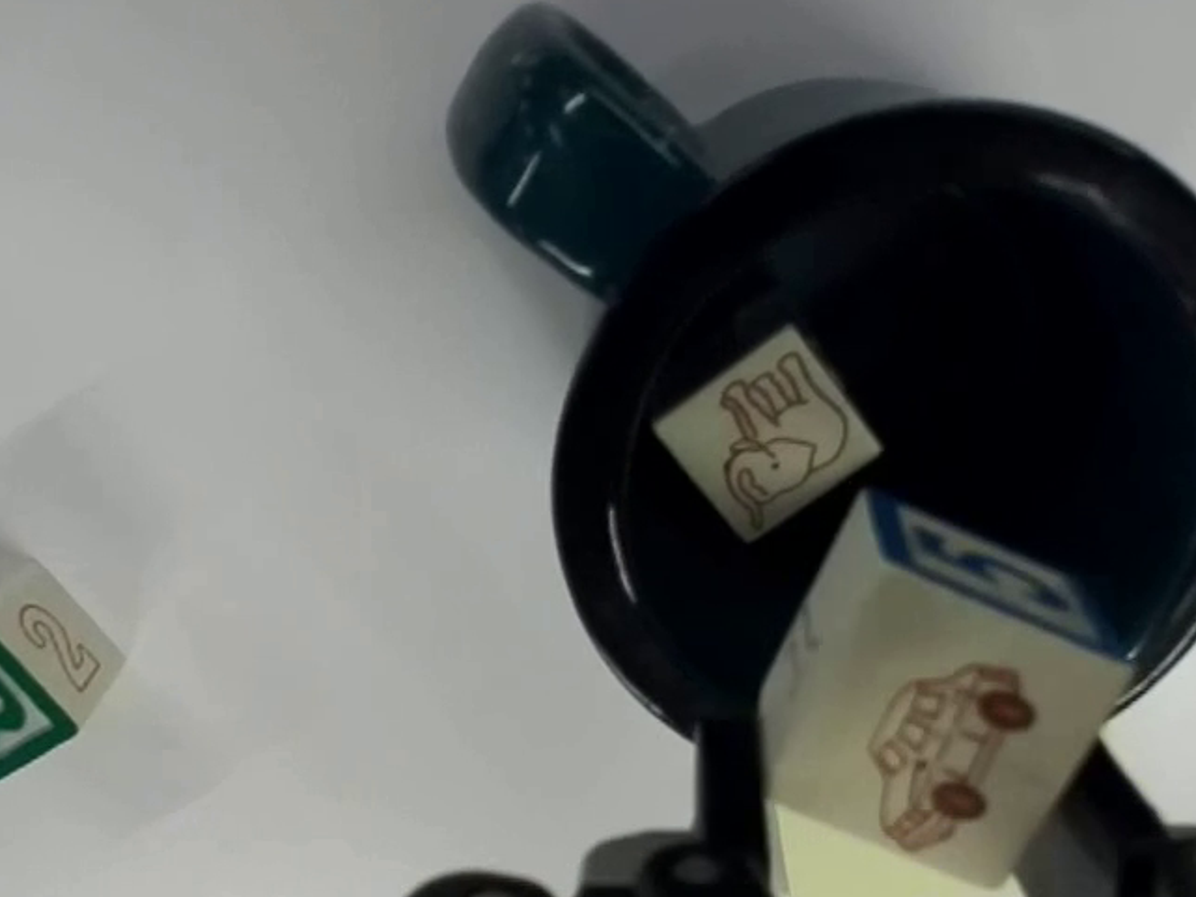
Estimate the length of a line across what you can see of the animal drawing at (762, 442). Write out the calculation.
Physical size ≈ 2.2 cm
Edges: (725, 473), (827, 391)
Apparent size = √((827 − 725)² + (473 − 391)²) = 131 px
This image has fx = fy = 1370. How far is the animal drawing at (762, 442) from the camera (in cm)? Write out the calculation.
Distance from the camera = focal length × physical size ÷ apparent size = 1370 × 2.2 ÷ 131 = 23.0 cm
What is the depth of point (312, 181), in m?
0.263
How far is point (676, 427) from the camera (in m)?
0.233
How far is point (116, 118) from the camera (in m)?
0.256
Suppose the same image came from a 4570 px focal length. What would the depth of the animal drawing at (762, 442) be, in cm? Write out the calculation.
Distance from the camera = focal length × physical size ÷ apparent size = 4570 × 2.2 ÷ 131 = 76.7 cm
